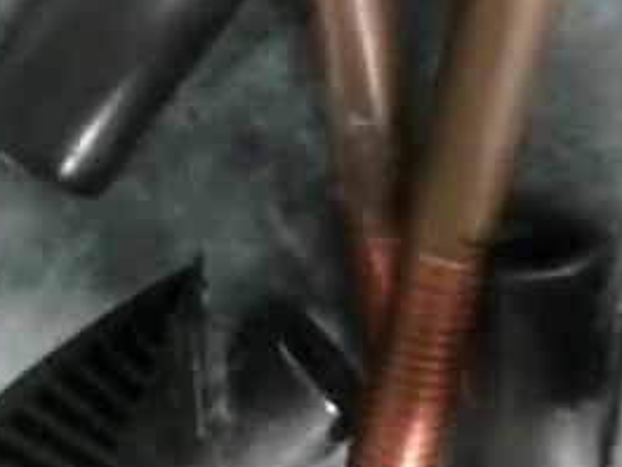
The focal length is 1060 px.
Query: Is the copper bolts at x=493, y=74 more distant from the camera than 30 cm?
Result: No
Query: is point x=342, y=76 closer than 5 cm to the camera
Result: No
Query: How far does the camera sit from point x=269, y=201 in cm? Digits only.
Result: 11.9
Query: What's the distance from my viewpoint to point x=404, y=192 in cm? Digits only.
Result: 11.1
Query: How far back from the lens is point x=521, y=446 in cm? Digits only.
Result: 11.9
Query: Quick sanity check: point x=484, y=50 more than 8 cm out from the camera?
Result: Yes
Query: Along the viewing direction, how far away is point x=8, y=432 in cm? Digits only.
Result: 10.0
